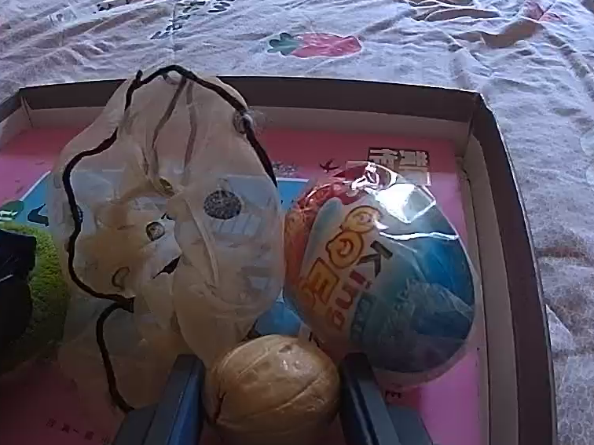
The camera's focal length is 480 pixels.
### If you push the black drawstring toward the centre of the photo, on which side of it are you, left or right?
Left.

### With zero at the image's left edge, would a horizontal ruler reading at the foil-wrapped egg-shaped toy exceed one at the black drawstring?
Yes.

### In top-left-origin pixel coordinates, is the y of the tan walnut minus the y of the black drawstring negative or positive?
Positive.

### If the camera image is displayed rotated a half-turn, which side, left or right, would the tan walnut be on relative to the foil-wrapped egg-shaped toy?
Right.

